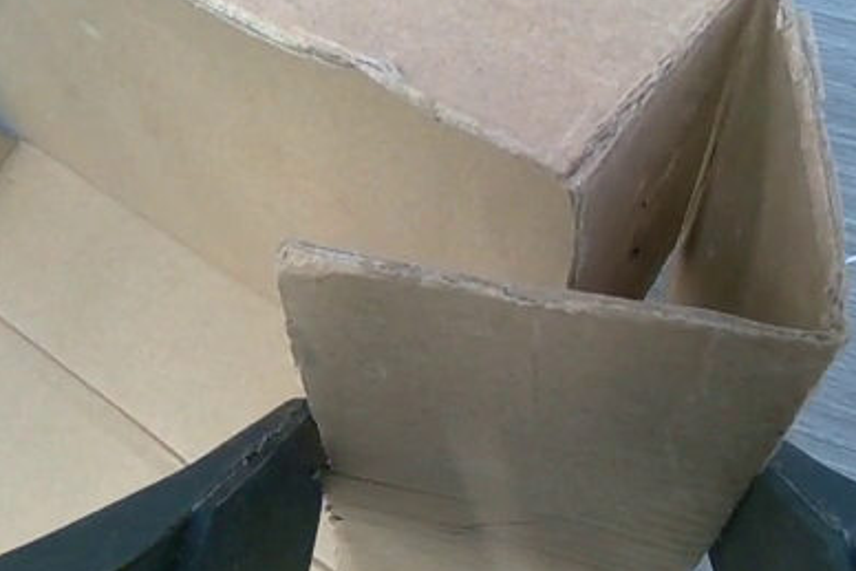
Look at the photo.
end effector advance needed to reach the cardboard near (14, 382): 92 mm
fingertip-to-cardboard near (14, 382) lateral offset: Left by 174 mm
